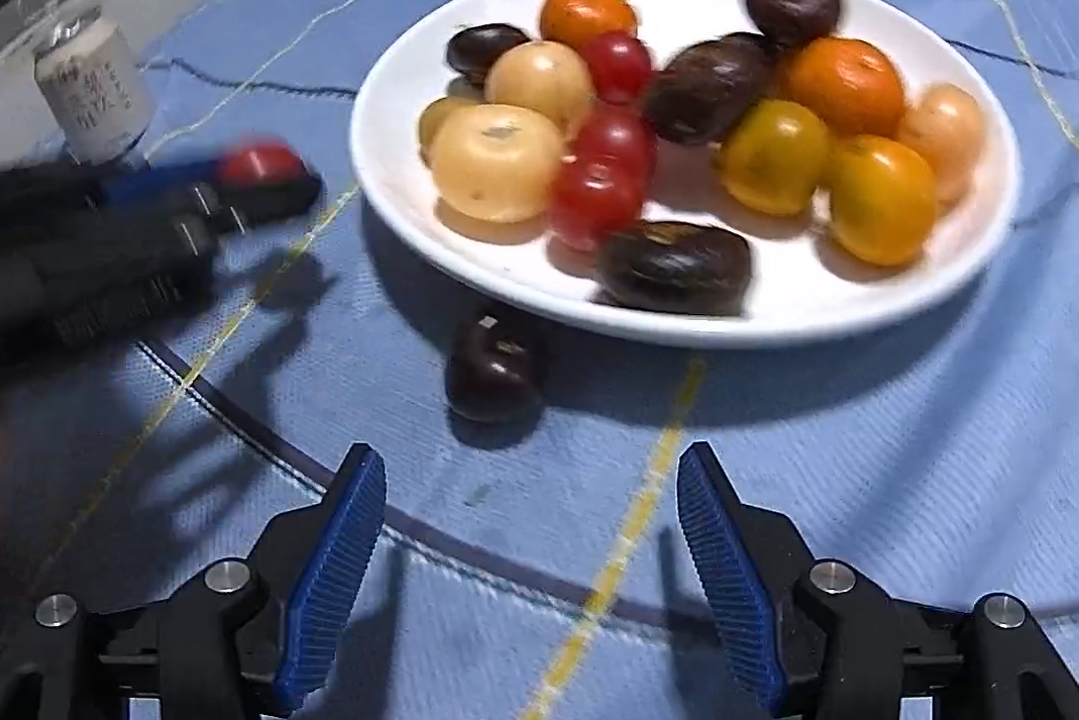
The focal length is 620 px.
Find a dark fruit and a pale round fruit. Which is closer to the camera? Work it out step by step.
Dark fruit: at (656, 264), depth ≈ 14.4 cm
Pale round fruit: at (493, 159), depth ≈ 18.8 cm
Compare the depths: 14.4 < 18.8
Closer to the camera: dark fruit
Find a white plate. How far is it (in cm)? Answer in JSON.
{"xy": [807, 291], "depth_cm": 17.5}
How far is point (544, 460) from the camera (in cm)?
16.1
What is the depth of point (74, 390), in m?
0.20
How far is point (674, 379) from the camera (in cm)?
17.2
